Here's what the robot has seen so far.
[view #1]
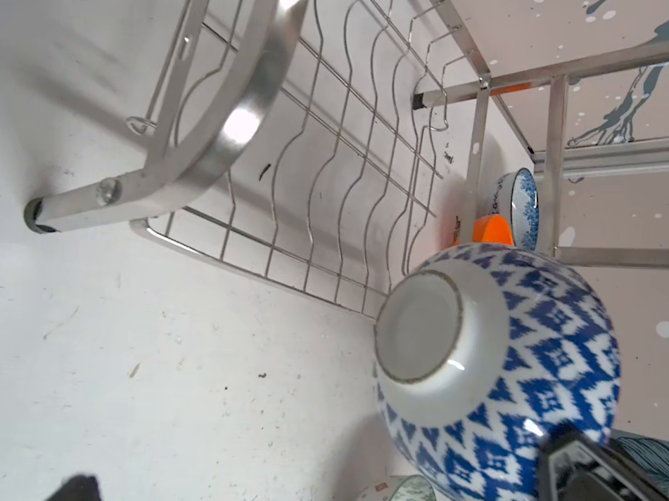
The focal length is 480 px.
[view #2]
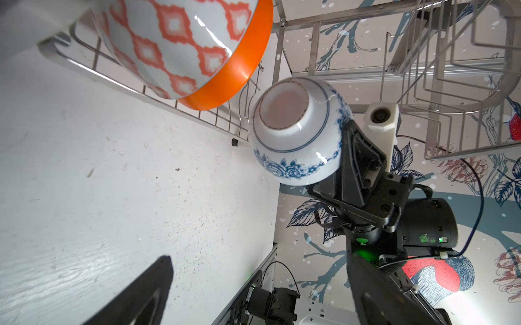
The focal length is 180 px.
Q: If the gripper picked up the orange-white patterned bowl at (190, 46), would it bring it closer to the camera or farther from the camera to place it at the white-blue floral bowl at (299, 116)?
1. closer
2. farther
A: 2. farther
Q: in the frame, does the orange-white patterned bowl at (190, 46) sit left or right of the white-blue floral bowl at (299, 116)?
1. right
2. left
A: 2. left
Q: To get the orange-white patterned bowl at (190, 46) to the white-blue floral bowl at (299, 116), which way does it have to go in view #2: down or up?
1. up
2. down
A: 2. down
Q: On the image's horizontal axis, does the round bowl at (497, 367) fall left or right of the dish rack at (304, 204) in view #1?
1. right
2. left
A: 1. right
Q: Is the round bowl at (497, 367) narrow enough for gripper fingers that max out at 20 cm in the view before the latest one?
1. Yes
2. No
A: 1. Yes
